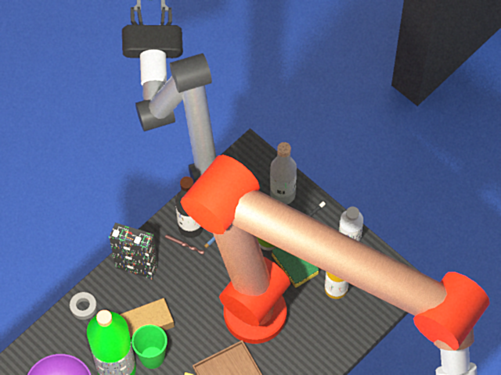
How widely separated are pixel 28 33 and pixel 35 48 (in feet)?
0.204

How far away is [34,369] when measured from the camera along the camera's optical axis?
134.60 inches

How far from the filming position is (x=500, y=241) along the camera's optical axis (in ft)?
14.994

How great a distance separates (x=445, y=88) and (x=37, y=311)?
1450mm

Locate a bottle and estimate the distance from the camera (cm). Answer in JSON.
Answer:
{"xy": [111, 344], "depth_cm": 322.3}

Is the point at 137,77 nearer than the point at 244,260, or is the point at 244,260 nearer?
the point at 244,260

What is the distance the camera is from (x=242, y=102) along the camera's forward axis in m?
4.793

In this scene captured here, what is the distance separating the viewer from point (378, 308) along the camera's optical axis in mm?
3520

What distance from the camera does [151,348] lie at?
11.397 ft

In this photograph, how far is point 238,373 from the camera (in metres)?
3.446

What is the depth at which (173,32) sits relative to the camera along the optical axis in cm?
353.1

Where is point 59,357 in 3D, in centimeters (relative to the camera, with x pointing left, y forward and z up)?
(43.0, 343.0, -38.3)

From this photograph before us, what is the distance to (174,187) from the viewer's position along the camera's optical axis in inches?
183.42

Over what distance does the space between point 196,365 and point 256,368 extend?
0.447 feet

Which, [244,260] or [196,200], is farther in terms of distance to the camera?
[244,260]

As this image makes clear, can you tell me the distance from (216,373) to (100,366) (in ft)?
0.899

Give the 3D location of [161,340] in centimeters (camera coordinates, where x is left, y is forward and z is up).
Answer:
(19.9, 342.2, -34.3)

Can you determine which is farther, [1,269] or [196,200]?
[1,269]
